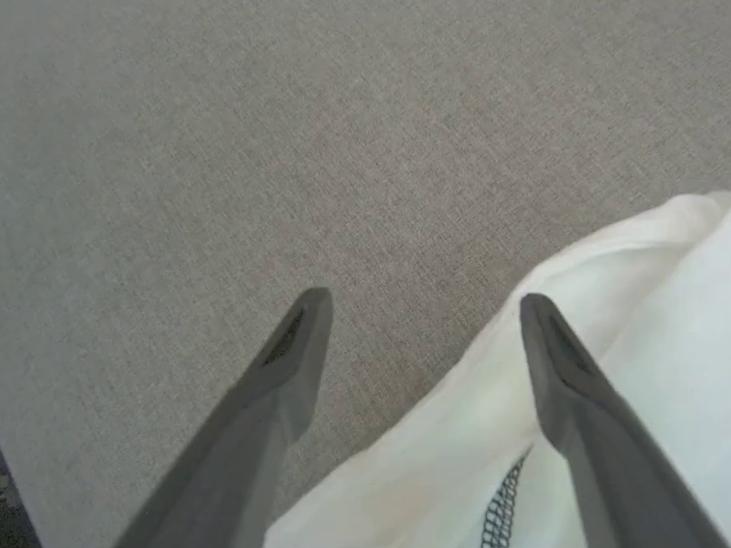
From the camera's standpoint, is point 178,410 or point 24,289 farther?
point 24,289

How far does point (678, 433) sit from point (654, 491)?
0.386ft

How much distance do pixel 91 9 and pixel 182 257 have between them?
0.173 metres

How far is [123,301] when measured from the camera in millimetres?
217

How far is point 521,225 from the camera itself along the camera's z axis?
188 millimetres

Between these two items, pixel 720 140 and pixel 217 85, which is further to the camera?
pixel 217 85

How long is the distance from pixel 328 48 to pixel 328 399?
16.6cm

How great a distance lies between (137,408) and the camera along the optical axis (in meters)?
0.203

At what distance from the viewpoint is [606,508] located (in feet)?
0.207

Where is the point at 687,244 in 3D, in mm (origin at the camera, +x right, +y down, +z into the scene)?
(123, -11, 172)

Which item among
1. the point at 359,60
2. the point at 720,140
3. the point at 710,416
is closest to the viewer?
the point at 710,416

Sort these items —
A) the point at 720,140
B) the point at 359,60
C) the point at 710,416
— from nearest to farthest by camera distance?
the point at 710,416 → the point at 720,140 → the point at 359,60

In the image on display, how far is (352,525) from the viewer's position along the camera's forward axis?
0.166 m

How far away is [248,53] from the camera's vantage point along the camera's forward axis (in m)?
0.239

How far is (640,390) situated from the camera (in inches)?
6.15

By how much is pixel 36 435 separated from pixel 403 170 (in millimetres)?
197

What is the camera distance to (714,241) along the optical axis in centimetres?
16.3

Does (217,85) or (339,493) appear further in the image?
(217,85)

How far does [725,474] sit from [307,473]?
0.145 meters

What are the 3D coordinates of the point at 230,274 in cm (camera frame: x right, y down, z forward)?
(-5.6, 0.0, 20.6)

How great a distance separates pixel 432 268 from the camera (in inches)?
7.42

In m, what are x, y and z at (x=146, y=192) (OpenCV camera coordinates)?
(-0.101, -0.038, 0.228)

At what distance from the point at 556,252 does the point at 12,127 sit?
28.5 cm
